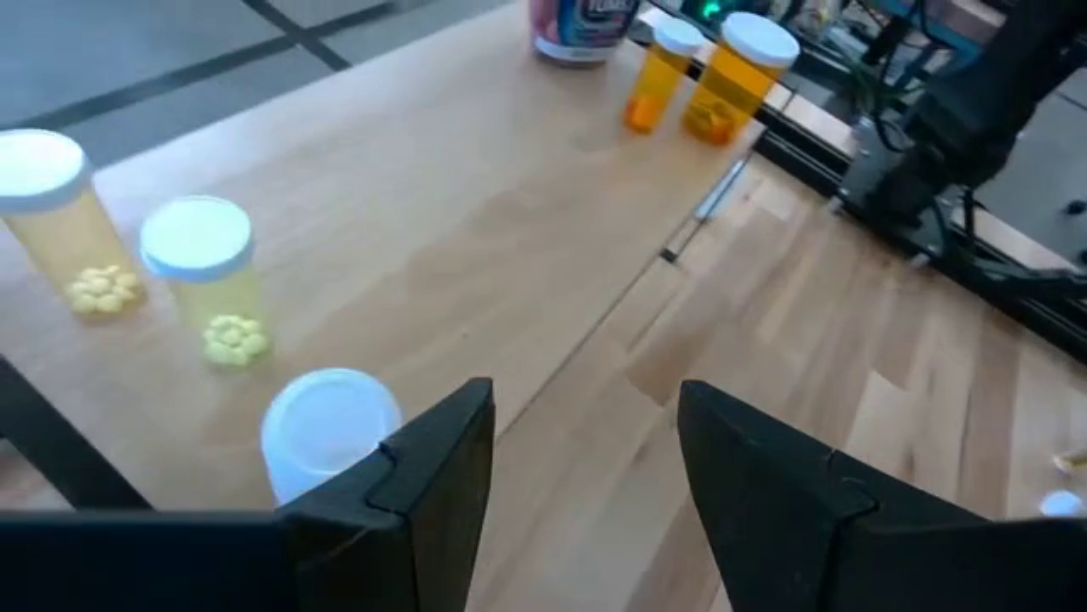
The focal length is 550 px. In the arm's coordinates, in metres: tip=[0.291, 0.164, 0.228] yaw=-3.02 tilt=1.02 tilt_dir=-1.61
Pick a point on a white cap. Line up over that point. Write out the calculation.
White cap: at (46, 169)
Where the gripper would land: (507, 537)
Error right in the image ~ -0.143 m
Error up in the image ~ 0.069 m
Image right, in the arm's axes = (cos(yaw), sin(yaw)) = (cos(-3.02), sin(-3.02)) = (-0.993, -0.121)
Image up, in the arm's axes = (-sin(yaw), cos(yaw)) = (0.121, -0.993)
Move = error right * image right + error up * image up = -0.143 * (-0.993, -0.121) + 0.069 * (0.121, -0.993) = (0.150, -0.051) m
New position = tip + move = (0.291, 0.164) + (0.150, -0.051) = (0.441, 0.113) m
Distance to move = sqrt(0.150**2 + (-0.051)**2) = 0.158 m
Lined up before moving (within 0.02 m)? 0.158 >= 0.02, so no
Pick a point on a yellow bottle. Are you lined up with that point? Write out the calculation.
Yellow bottle: at (756, 51)
Where the gripper would land: (507, 537)
Error right in the image ~ 0.116 m
Error up in the image ~ 0.246 m
Image right, in the arm's axes = (cos(yaw), sin(yaw)) = (cos(-3.02), sin(-3.02)) = (-0.993, -0.121)
Image up, in the arm's axes = (-sin(yaw), cos(yaw)) = (0.121, -0.993)
Move = error right * image right + error up * image up = 0.116 * (-0.993, -0.121) + 0.246 * (0.121, -0.993) = (-0.085, -0.258) m
New position = tip + move = (0.291, 0.164) + (-0.085, -0.258) = (0.206, -0.094) m
Distance to move = sqrt((-0.085)**2 + (-0.258)**2) = 0.272 m
Lined up (within 0.02 m)? 0.272 >= 0.02, so no
